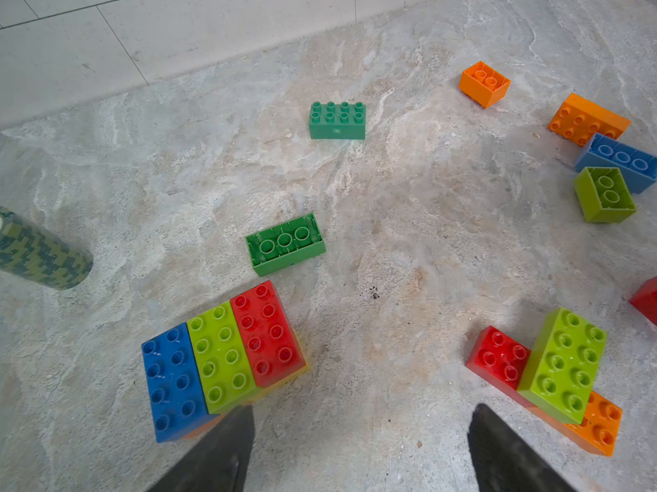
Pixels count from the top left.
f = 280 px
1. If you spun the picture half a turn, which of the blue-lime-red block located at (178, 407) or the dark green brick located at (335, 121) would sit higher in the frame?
The blue-lime-red block.
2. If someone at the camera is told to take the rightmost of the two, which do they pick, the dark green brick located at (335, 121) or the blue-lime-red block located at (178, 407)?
The dark green brick.
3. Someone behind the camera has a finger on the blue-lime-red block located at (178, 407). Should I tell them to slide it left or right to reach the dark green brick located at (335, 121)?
Right.
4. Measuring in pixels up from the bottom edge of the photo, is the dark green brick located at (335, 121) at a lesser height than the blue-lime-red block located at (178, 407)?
No.
